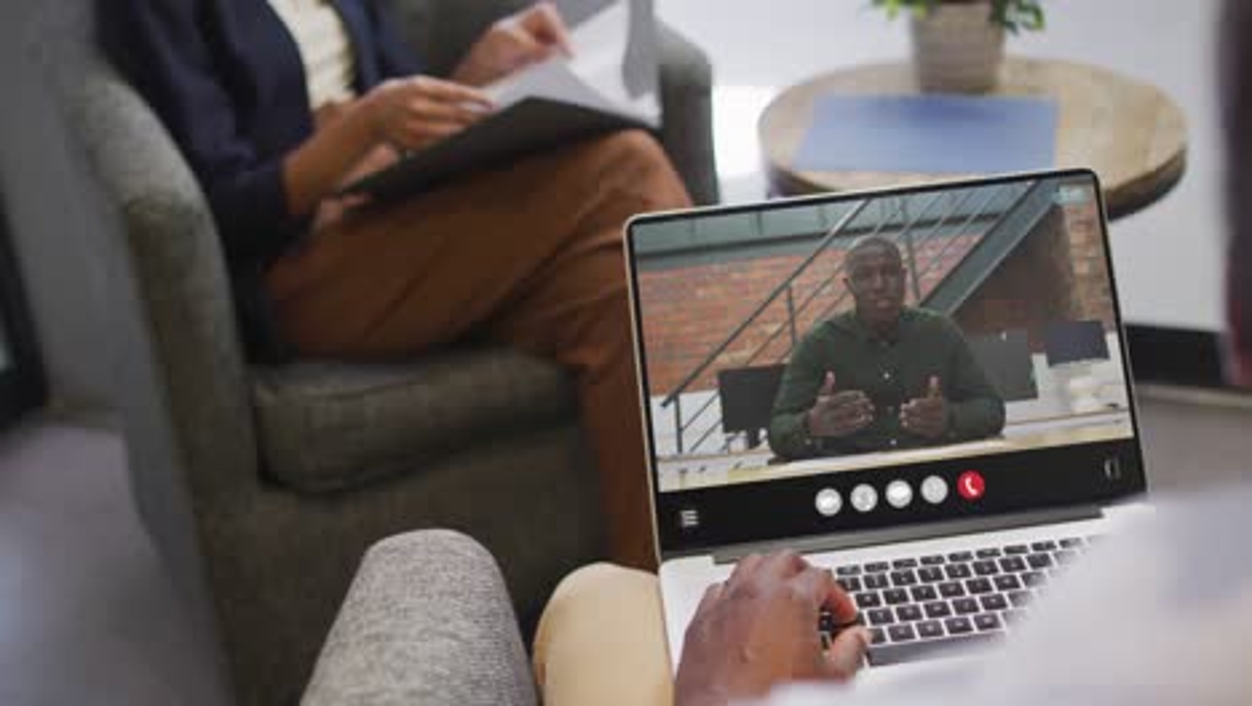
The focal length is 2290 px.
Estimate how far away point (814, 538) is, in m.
1.815
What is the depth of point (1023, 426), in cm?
181.1
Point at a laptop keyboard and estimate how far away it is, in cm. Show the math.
Position in the image: (948, 595)
Endpoints: (819, 629), (1092, 538)
Span in the image = √((1092 - 819)² + (629 - 538)²) = 288 px
Real span ≈ 21.8 cm
Depth = focal length × real span / span in the image = 2290 × 21.8 / 288 = 173.3 cm
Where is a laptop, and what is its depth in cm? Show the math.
Position in the image: (884, 343)
Endpoints: (643, 375), (1135, 429)
Span in the image = √((1135 - 643)² + (429 - 375)²) = 495 px
Real span ≈ 39.2 cm
Depth = focal length × real span / span in the image = 2290 × 39.2 / 495 = 181.3 cm
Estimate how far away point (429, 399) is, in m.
2.464
